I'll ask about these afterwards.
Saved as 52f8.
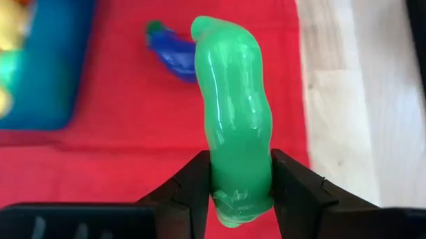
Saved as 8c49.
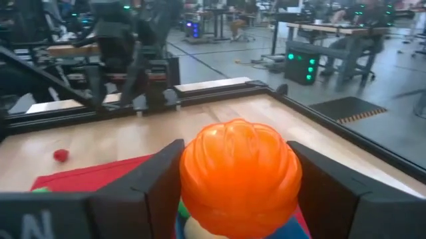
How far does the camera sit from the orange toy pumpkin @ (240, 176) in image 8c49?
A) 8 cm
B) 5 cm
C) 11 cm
A
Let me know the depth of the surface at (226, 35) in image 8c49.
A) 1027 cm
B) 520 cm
B
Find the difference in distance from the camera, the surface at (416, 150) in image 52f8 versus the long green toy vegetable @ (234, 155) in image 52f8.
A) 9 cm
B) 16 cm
A
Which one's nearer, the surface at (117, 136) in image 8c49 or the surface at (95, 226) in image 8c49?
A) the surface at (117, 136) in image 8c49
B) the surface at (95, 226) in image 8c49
B
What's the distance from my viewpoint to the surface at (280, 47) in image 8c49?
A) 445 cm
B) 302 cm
A
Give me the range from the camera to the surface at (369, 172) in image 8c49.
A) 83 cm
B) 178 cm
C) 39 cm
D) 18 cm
C
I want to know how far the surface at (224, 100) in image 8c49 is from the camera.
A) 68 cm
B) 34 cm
A
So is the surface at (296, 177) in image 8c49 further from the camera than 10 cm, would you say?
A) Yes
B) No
B
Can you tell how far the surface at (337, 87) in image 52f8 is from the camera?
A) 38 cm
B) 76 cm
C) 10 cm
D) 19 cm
D
